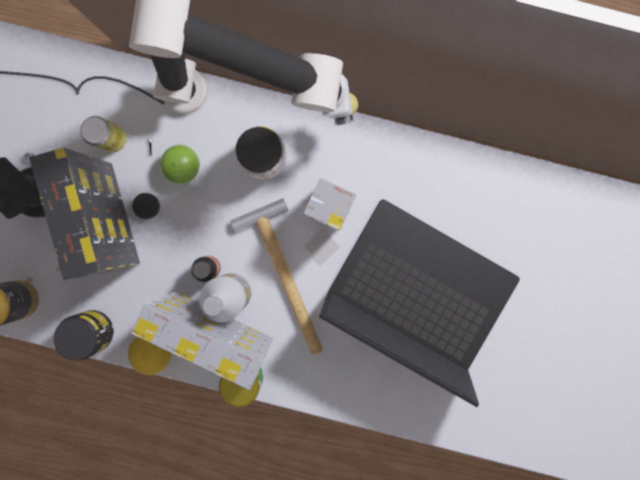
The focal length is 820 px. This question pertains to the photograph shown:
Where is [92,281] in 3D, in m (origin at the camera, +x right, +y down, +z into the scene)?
(-0.439, 0.080, 1.586)

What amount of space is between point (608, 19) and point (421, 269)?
586mm

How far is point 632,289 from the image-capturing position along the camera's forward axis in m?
1.586

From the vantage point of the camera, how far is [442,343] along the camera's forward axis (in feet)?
5.165

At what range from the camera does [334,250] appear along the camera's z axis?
5.193 feet

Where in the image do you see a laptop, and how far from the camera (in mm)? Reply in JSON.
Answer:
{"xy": [419, 298], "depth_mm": 1573}

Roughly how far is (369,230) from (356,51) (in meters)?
0.422

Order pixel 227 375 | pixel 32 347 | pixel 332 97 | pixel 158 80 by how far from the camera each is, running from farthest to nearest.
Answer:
pixel 32 347
pixel 158 80
pixel 227 375
pixel 332 97

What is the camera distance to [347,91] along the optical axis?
133.1 cm

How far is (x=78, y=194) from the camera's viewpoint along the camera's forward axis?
1.293 meters

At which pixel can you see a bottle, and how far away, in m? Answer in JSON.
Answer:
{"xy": [225, 296], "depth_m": 1.350}

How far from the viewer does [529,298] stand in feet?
5.205

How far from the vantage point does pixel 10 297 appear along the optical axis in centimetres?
144.9

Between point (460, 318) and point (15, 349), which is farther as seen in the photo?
point (15, 349)

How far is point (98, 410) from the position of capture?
2510mm

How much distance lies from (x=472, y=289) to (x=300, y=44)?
0.672 meters

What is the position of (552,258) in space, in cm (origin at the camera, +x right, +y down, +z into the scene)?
(44.9, 3.6, 158.6)

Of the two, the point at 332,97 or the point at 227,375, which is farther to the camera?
the point at 227,375

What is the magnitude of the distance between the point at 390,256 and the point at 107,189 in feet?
1.774
